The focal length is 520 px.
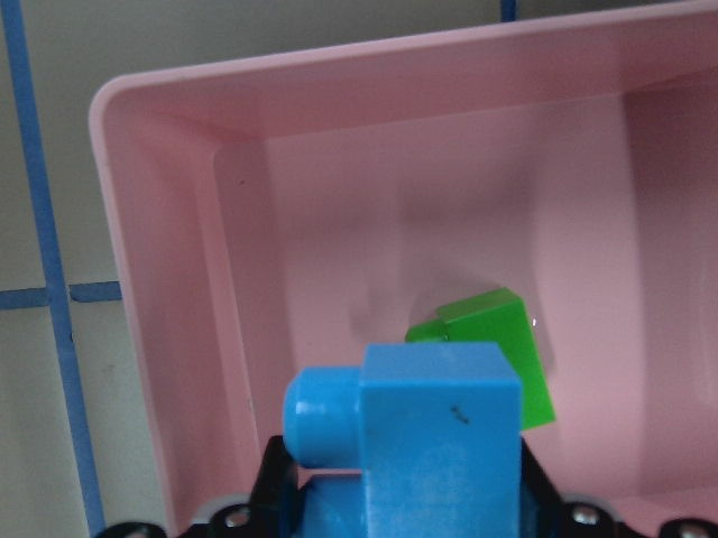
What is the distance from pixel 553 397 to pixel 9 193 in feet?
1.012

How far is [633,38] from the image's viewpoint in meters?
0.175

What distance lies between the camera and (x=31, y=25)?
0.258 meters

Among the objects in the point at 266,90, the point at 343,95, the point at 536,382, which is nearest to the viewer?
the point at 266,90

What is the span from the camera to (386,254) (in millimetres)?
272

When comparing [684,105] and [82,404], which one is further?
[82,404]

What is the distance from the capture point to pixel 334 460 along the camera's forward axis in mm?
141

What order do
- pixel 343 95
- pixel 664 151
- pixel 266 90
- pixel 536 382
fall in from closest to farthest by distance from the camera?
pixel 266 90 < pixel 343 95 < pixel 536 382 < pixel 664 151

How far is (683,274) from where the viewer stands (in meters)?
0.275

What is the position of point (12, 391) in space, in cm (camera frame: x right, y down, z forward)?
(-19.1, 6.6, 28.4)

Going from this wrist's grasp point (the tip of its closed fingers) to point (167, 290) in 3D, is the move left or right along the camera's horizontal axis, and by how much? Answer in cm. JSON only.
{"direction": "left", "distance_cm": 8.6}

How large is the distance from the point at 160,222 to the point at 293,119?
0.074 meters

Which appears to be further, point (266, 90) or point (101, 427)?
point (101, 427)

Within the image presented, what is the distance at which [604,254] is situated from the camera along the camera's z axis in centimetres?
27.3

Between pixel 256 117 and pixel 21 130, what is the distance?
13.9 cm

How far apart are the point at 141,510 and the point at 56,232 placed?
0.530 feet

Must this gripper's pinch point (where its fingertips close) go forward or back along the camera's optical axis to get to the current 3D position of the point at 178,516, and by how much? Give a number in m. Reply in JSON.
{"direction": "forward", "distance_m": 0.026}

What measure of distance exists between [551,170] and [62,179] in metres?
0.252

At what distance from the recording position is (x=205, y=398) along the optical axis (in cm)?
22.1

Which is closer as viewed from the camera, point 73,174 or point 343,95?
point 343,95

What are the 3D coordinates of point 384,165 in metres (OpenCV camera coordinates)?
(0.011, -0.054, 0.266)

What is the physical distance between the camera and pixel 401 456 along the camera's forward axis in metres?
0.128

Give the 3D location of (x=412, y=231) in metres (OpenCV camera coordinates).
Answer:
(0.026, -0.021, 0.271)

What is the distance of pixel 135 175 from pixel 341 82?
78 mm

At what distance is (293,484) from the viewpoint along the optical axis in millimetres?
140

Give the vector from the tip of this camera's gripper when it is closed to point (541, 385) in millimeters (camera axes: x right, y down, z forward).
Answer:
(71, -4, 83)

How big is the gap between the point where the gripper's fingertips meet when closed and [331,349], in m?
0.124
